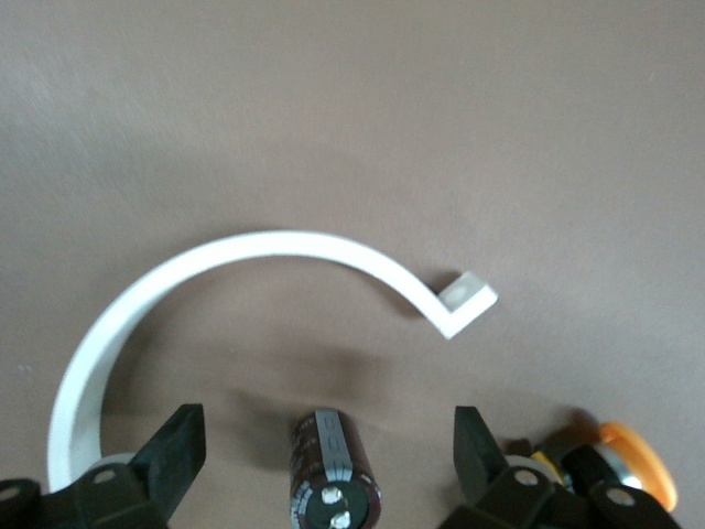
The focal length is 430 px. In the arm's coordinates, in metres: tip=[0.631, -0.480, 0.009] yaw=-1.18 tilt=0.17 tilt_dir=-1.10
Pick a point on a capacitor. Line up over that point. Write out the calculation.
Capacitor: at (334, 475)
Spot straight below the gripper: (329, 430)
Offset right in the picture ≈ -0.002 m
Offset up in the picture ≈ 0.002 m
Picture right, in the arm's axes = (cos(yaw), sin(yaw)) = (cos(-1.18), sin(-1.18)) = (0.381, -0.925)
Picture up, in the arm's axes = (-sin(yaw), cos(yaw)) = (0.925, 0.381)
Move = offset right * picture right + offset up * picture up = -0.002 * (0.381, -0.925) + 0.002 * (0.925, 0.381) = (0.001, 0.003) m
Goal = tip + move = (0.631, -0.480) + (0.001, 0.003) = (0.632, -0.477) m
Length of the move = sqrt(0.001^2 + 0.003^2) = 0.003 m
Lined up already (within 0.02 m)? 0.003 < 0.02, so yes
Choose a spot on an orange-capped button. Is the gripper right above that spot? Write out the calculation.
Orange-capped button: at (630, 468)
Spot straight below the gripper: (329, 430)
Offset right in the picture ≈ 0.123 m
Offset up in the picture ≈ -0.024 m
Picture right, in the arm's axes = (cos(yaw), sin(yaw)) = (cos(-1.18), sin(-1.18)) = (0.381, -0.925)
Picture up, in the arm's axes = (-sin(yaw), cos(yaw)) = (0.925, 0.381)
Move = offset right * picture right + offset up * picture up = 0.123 * (0.381, -0.925) + (-0.024) * (0.925, 0.381) = (0.025, -0.123) m
Goal = tip + move = (0.631, -0.480) + (0.025, -0.123) = (0.656, -0.603) m
Length of the move = sqrt(0.025^2 + (-0.123)^2) = 0.126 m
Lined up (within 0.02 m)? 0.126 >= 0.02, so no
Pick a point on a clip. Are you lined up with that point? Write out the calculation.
Clip: at (210, 257)
Spot straight below the gripper: (329, 430)
Offset right in the picture ≈ -0.039 m
Offset up in the picture ≈ 0.069 m
Picture right, in the arm's axes = (cos(yaw), sin(yaw)) = (cos(-1.18), sin(-1.18)) = (0.381, -0.925)
Picture up, in the arm's axes = (-sin(yaw), cos(yaw)) = (0.925, 0.381)
Move = offset right * picture right + offset up * picture up = -0.039 * (0.381, -0.925) + 0.069 * (0.925, 0.381) = (0.049, 0.062) m
Goal = tip + move = (0.631, -0.480) + (0.049, 0.062) = (0.680, -0.418) m
Length of the move = sqrt(0.049^2 + 0.062^2) = 0.079 m
Lined up (within 0.02 m)? 0.079 >= 0.02, so no
